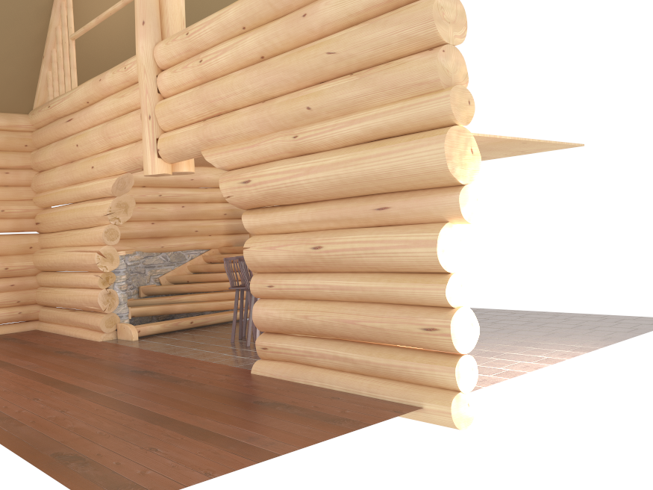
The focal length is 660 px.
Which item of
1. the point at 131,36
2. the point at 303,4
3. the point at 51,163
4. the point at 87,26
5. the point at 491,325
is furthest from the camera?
the point at 131,36

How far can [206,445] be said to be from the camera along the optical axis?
5.14 m

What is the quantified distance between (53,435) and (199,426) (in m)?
1.25

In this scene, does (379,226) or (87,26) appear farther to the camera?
(87,26)

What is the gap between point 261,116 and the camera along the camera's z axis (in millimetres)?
7558

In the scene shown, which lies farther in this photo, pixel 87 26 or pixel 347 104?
pixel 87 26

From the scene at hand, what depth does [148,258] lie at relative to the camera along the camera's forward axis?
13225 millimetres

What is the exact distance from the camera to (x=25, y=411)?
6.57 m

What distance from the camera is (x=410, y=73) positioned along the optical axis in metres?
5.91

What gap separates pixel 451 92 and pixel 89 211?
7.79 metres

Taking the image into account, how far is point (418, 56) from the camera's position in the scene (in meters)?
5.92

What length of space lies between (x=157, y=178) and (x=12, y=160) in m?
2.91

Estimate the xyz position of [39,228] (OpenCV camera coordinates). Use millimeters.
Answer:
(-5896, -345, 13498)

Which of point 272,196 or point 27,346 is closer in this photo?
point 272,196

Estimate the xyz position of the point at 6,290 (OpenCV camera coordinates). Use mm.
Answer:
(-6372, 899, 13090)

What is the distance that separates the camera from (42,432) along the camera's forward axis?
18.9 ft

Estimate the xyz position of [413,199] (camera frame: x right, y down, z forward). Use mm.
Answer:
(795, -415, 6090)

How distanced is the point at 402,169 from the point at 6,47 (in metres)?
9.74

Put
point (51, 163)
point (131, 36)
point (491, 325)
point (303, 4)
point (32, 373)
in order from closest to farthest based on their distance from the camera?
1. point (303, 4)
2. point (32, 373)
3. point (491, 325)
4. point (51, 163)
5. point (131, 36)

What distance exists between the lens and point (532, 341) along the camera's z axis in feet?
29.2

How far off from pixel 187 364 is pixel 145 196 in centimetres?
546

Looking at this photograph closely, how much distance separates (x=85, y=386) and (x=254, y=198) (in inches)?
115

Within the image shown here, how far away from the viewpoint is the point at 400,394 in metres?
6.12
